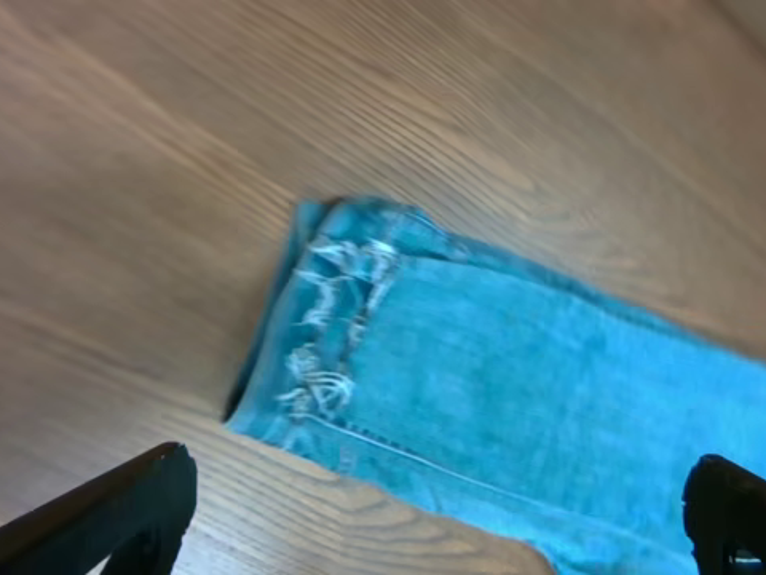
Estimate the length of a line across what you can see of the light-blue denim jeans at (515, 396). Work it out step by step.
Physical size ≈ 21.9 cm
Edges: (462, 520), (566, 278)
Size in pixels = √((566 - 462)² + (520 - 278)²) = 263 px
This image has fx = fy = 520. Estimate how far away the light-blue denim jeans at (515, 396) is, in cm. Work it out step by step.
Distance from the camera = focal length × physical size / size in pixels = 520 × 21.9 / 263 = 43.3 cm
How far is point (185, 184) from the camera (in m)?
0.372
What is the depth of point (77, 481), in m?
0.353
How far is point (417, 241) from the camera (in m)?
0.413
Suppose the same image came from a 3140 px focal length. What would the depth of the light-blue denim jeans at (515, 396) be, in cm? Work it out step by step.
Distance from the camera = focal length × physical size / size in pixels = 3140 × 21.9 / 263 = 261.5 cm
